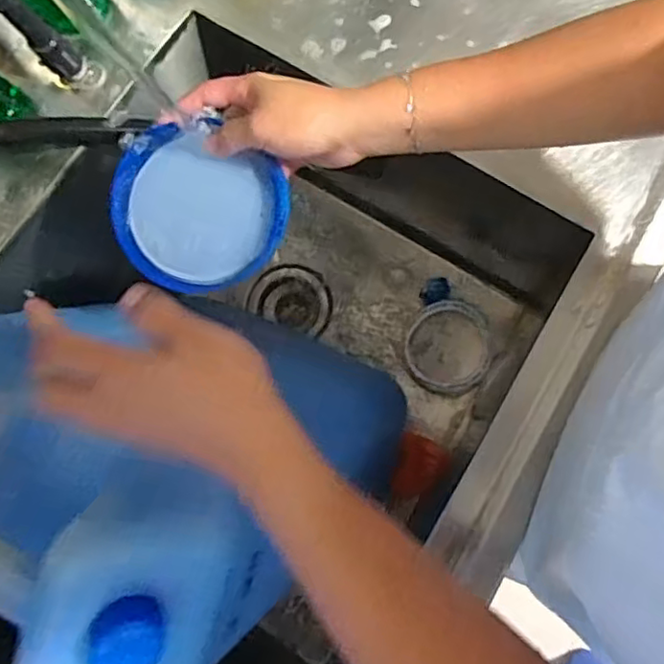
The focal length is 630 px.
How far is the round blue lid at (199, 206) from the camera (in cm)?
45.1
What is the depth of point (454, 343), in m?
0.843
